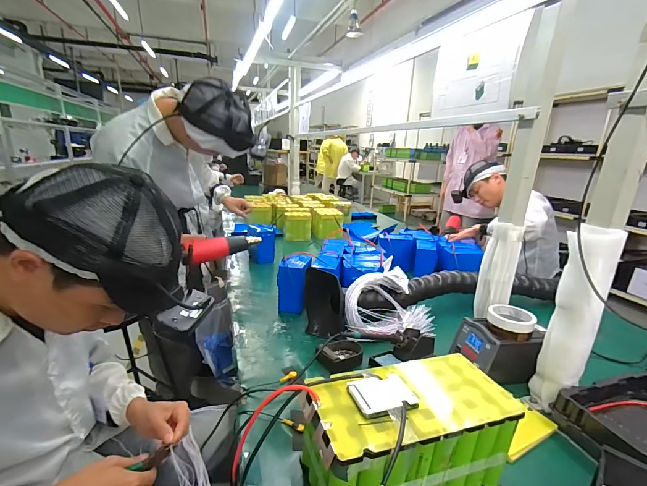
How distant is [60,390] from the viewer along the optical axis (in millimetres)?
552

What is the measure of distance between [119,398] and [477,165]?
1.697 m

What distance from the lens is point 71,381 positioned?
57.4 centimetres

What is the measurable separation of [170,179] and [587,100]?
43.50 inches

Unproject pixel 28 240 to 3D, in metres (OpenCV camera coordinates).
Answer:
(-0.342, -0.001, 0.404)

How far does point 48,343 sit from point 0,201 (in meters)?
0.255

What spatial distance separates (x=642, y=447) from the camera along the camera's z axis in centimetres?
52.4

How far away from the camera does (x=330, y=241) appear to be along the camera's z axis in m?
1.224

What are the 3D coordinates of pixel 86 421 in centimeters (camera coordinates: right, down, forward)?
(-42.2, 32.0, 59.7)

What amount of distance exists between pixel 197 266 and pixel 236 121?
68.3cm

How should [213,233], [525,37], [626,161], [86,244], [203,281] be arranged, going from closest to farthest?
[86,244]
[626,161]
[525,37]
[203,281]
[213,233]

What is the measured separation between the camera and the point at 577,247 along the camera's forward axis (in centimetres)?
57.2

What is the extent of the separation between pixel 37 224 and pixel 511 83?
2.801ft

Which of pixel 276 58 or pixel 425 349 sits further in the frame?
pixel 276 58

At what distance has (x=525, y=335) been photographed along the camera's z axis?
0.695 m

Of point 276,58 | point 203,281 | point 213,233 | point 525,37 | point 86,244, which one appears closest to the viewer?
point 86,244

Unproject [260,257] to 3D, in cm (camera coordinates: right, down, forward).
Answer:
(-25.6, 6.4, 140.2)

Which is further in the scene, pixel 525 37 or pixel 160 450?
pixel 525 37

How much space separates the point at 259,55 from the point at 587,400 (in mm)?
2387

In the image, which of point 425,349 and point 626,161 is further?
point 425,349

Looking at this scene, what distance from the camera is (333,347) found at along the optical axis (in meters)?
0.797

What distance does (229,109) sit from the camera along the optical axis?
97.4 centimetres

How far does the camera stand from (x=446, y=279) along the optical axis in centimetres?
104.0
